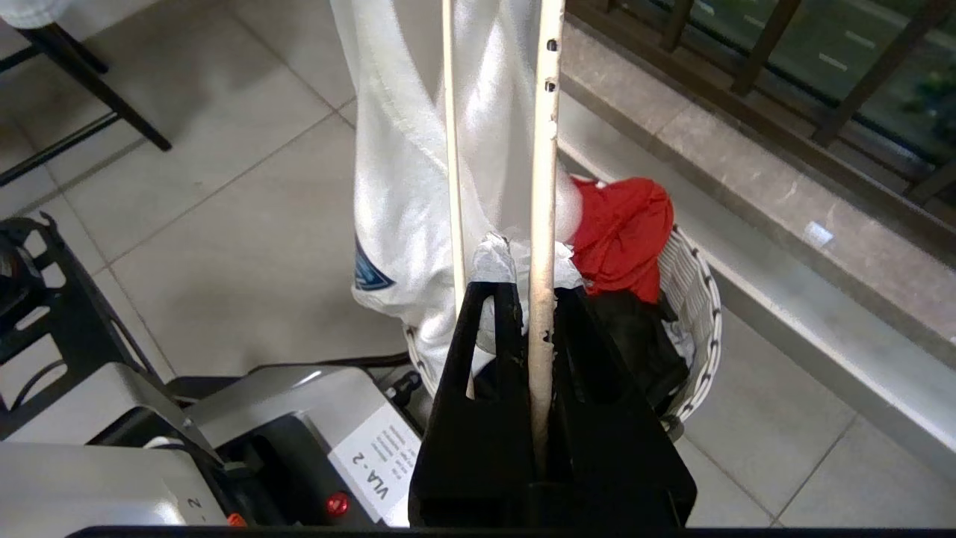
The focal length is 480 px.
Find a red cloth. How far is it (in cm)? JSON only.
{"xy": [622, 236], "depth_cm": 57.3}
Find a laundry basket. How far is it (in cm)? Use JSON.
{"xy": [688, 285], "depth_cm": 60.9}
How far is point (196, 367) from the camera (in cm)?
101.0
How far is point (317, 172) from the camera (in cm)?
114.7
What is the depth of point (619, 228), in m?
0.572
